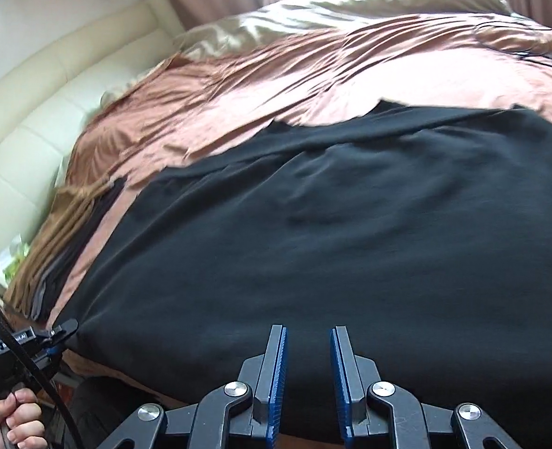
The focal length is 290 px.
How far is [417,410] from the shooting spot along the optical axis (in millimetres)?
58

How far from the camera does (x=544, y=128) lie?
0.708 feet

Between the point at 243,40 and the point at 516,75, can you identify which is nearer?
the point at 516,75

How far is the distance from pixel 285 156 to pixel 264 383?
1.107 feet

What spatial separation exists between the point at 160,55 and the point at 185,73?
60.8 centimetres

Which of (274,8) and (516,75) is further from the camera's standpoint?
(274,8)

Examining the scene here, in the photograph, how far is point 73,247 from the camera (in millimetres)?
520

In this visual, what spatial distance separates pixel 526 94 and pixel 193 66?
3.418 ft

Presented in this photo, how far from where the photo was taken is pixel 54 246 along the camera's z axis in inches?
20.89

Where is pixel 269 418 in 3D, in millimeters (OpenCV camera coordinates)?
(-3, 50, 66)

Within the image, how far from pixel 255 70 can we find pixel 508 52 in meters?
0.682

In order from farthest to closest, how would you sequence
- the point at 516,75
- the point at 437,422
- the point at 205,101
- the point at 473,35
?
the point at 205,101
the point at 473,35
the point at 516,75
the point at 437,422

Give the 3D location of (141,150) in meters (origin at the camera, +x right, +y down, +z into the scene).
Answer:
(-0.355, -0.201, 0.725)

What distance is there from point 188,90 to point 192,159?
46.2 cm

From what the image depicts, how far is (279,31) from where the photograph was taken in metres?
0.924

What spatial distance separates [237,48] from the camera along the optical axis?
0.993 meters

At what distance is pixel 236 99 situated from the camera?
0.742 metres

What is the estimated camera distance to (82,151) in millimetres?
809

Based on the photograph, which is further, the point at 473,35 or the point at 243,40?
the point at 243,40

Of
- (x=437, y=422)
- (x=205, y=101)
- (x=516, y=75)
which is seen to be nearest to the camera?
(x=437, y=422)

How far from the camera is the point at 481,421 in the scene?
4.9 centimetres

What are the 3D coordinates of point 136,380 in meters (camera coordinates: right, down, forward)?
(-0.139, 0.143, 0.239)
